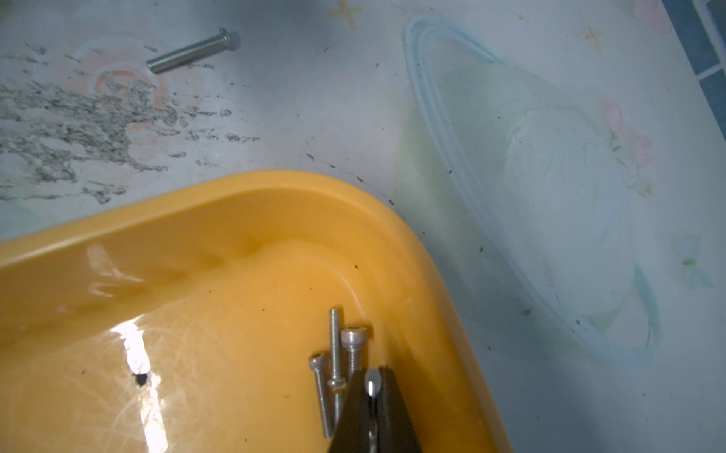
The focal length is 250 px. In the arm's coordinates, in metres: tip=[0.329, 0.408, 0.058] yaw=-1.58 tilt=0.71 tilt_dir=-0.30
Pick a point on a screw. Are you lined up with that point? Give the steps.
Screw: pixel (373, 382)
Where the gripper would land if lowered straight down: (352, 358)
Offset right in the image ≈ 0.000 m
Offset up in the image ≈ 0.001 m
Image right, in the arm's axes = (cos(yaw), sin(yaw)) = (cos(-1.58), sin(-1.58)) = (-0.009, -1.000)
Image up, in the arm's axes = (-sin(yaw), cos(yaw)) = (1.000, -0.009)
Move = offset right × image right + offset up × image up = 0.000 × (-0.009, -1.000) + 0.001 × (1.000, -0.009) = (0.001, 0.000) m
Goal = tip + move = (0.329, 0.408) + (0.001, 0.000) = (0.330, 0.408) m
Distance to move = √(0.001² + 0.000²) = 0.001 m
Lined up (within 0.02 m)? 0.001 < 0.02, so yes
